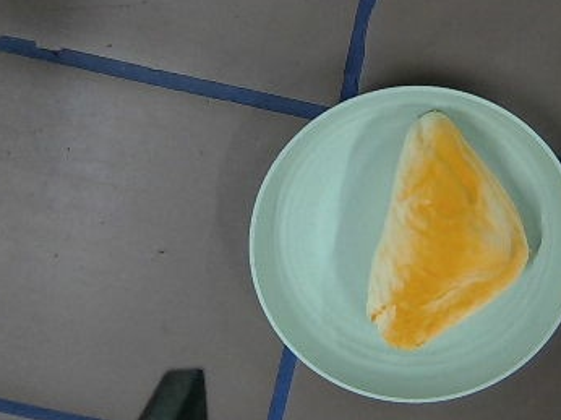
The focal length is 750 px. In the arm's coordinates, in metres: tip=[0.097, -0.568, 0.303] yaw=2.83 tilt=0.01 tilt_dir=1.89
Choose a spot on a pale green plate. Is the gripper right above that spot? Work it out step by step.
Pale green plate: at (323, 255)
Where the gripper would land: (395, 156)
Error right in the image ≈ -0.044 m
Error up in the image ≈ -0.062 m
Image right, in the arm's axes = (cos(yaw), sin(yaw)) = (cos(2.83), sin(2.83)) = (-0.952, 0.307)
Image up, in the arm's axes = (-sin(yaw), cos(yaw)) = (-0.307, -0.952)
Move = error right × image right + error up × image up = -0.044 × (-0.952, 0.307) + (-0.062) × (-0.307, -0.952) = (0.061, 0.046) m
Goal = tip + move = (0.097, -0.568) + (0.061, 0.046) = (0.158, -0.522) m
Length of the move = √(0.061² + 0.046²) = 0.076 m
Lined up (within 0.02 m)? 0.076 ≥ 0.02, so no
